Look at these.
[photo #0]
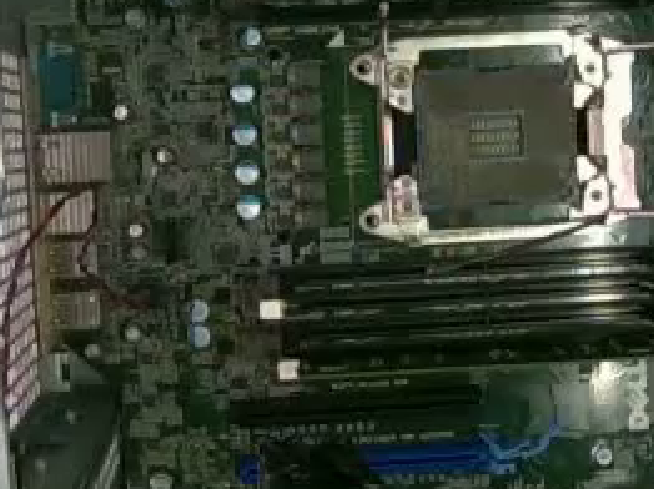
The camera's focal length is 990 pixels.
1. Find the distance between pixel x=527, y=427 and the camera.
Estimated at 37 cm.
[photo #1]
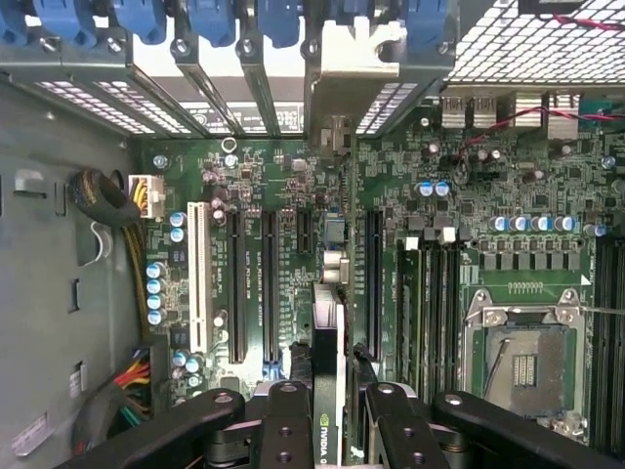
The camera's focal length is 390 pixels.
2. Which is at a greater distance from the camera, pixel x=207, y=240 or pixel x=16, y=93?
Pixel x=207, y=240 is more distant.
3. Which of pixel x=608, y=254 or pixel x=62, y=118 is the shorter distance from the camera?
Should be pixel x=62, y=118.
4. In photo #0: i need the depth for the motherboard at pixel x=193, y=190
It's roughly 35 cm from the lens.
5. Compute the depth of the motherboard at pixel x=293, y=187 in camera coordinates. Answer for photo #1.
Around 23 cm.
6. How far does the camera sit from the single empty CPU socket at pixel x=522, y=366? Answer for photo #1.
24 cm or so.
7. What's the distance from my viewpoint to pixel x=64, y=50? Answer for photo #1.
The camera is 12 cm from pixel x=64, y=50.
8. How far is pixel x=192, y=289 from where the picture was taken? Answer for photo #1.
Estimated at 22 cm.
